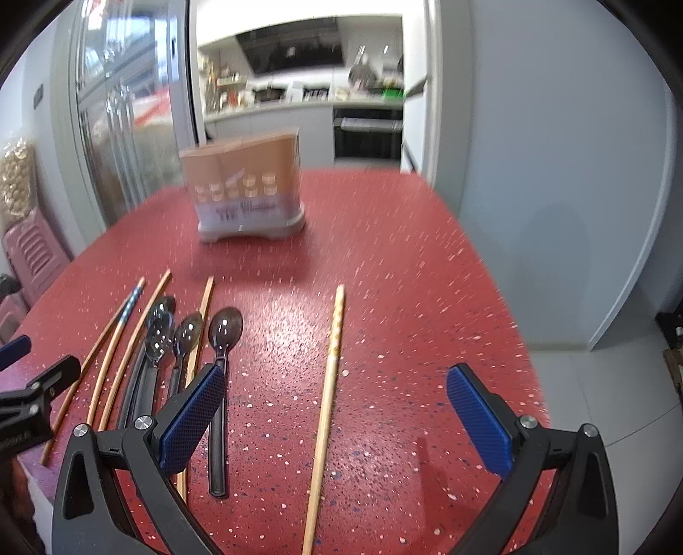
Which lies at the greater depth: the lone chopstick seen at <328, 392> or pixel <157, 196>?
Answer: pixel <157, 196>
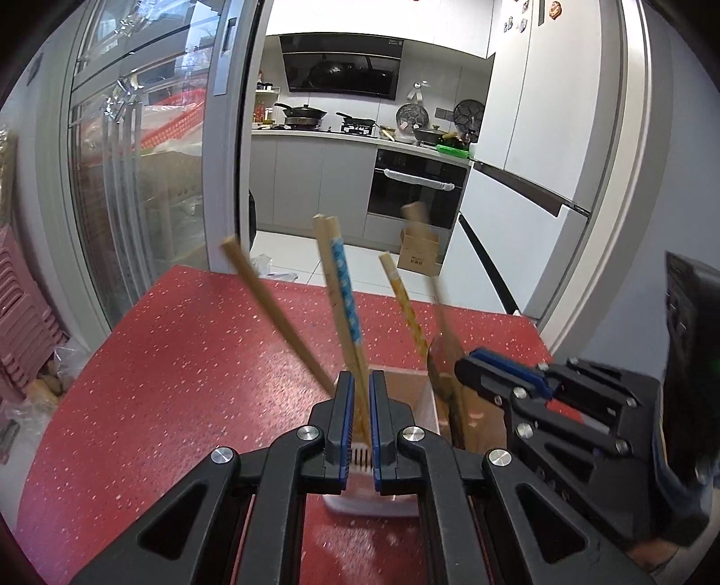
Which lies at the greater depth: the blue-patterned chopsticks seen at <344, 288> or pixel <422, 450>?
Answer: the blue-patterned chopsticks seen at <344, 288>
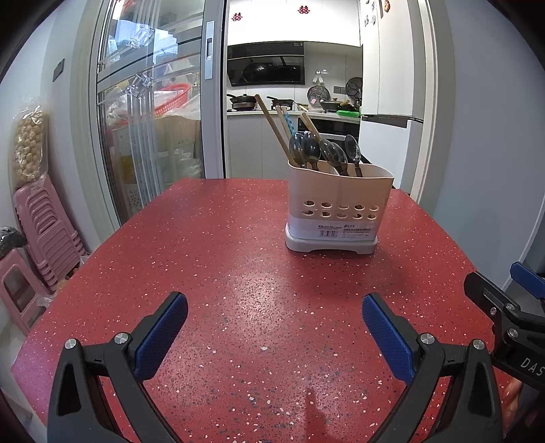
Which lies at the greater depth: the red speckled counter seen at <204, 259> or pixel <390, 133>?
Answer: pixel <390, 133>
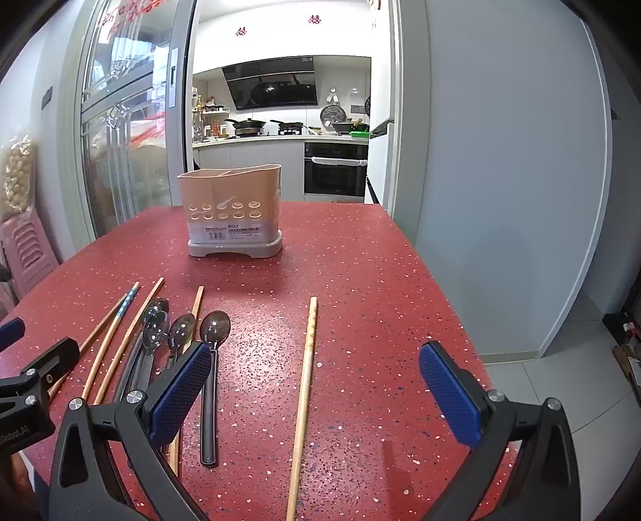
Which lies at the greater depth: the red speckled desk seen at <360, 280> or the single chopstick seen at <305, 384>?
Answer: the red speckled desk
